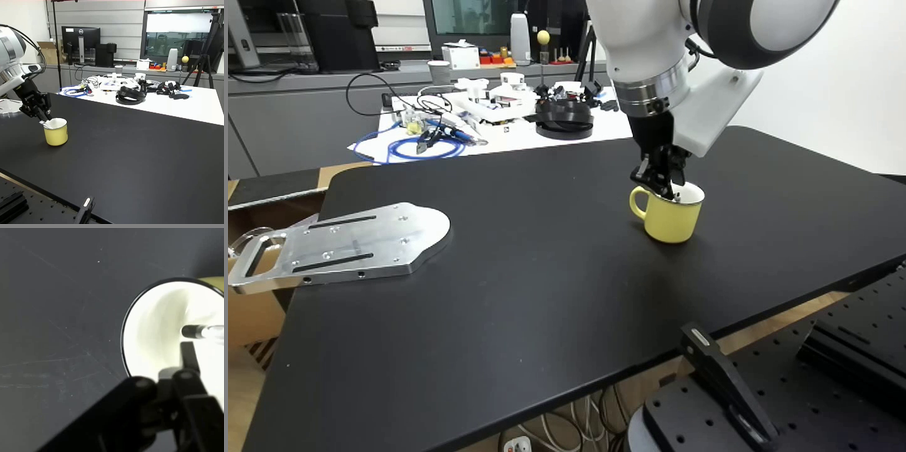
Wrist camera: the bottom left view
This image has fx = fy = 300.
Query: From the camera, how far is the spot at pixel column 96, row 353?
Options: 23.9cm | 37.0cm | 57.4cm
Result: 37.0cm
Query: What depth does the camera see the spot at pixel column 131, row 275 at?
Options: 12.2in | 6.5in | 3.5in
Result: 12.2in
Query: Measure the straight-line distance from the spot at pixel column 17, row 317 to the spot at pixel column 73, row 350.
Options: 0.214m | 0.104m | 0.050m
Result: 0.104m
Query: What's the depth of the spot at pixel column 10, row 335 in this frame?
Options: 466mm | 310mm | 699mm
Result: 466mm
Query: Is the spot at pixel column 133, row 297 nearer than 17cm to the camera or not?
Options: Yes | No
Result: No
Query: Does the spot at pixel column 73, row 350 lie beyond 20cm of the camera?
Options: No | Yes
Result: Yes
